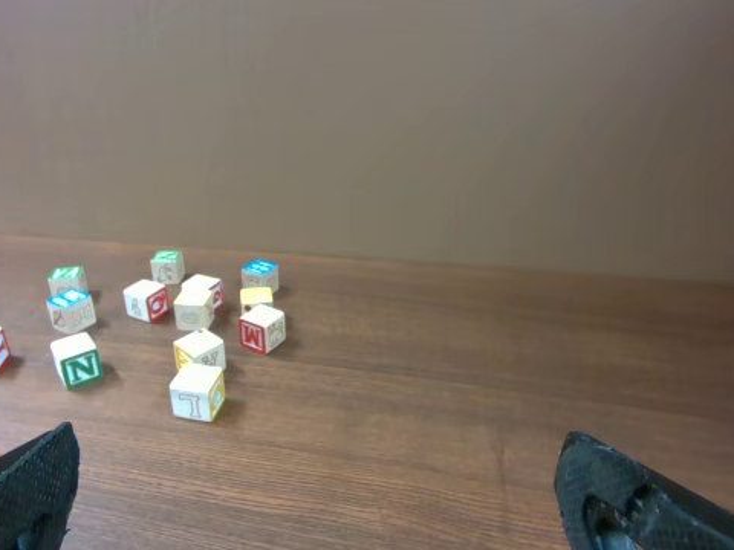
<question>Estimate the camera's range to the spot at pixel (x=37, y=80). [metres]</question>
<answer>0.576 metres or so.</answer>
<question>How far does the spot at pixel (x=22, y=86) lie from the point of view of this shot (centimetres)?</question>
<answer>I'd say 58.0 centimetres.</answer>
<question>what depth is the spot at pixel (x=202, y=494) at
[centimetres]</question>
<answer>It's 30.0 centimetres away.</answer>
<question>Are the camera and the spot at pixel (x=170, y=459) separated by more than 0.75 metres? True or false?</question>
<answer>false</answer>
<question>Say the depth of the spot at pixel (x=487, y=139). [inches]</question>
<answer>Estimated at 22.8 inches.</answer>
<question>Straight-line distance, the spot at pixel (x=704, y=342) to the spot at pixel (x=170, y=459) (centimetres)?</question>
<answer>Best guess: 49.1 centimetres.</answer>
